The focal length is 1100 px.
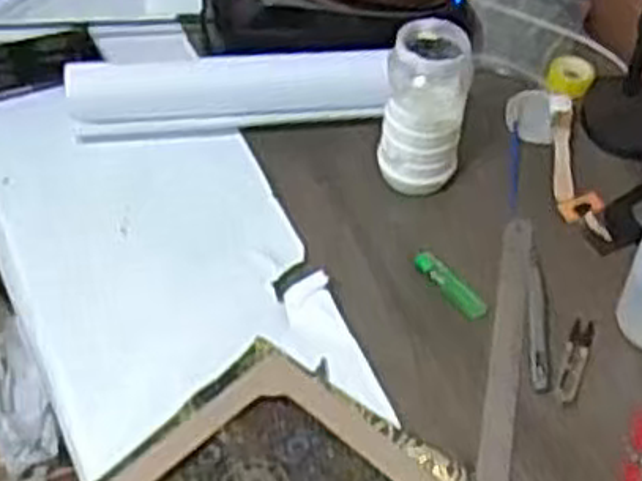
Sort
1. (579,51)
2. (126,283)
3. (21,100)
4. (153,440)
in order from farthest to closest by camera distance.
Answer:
1. (579,51)
2. (21,100)
3. (126,283)
4. (153,440)

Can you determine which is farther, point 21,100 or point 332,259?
point 21,100

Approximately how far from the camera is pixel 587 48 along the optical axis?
126.1cm

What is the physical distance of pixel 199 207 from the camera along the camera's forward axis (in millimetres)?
1075

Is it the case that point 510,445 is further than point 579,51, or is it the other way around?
point 579,51

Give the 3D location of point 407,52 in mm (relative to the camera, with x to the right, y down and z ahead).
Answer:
(79, -172, 996)

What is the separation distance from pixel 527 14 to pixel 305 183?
1.278ft

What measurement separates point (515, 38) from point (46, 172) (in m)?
0.537

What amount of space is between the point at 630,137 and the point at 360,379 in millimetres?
426

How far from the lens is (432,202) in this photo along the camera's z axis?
1.113 metres

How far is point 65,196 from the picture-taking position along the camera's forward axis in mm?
1079

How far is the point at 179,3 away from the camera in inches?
49.90

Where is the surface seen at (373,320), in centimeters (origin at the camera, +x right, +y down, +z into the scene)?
(4.7, 7.2, 98.6)

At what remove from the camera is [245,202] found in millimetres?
1077

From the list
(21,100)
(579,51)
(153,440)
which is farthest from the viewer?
(579,51)

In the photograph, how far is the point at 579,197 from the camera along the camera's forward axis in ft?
3.619

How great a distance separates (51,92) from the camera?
45.21 inches

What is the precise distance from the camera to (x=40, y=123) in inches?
44.44

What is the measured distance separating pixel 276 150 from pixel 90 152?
185 millimetres

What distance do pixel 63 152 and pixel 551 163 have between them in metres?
0.494

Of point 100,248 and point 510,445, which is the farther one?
point 100,248

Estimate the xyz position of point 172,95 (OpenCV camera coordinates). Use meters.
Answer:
(-0.154, -0.152, 1.161)

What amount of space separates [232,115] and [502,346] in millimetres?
386
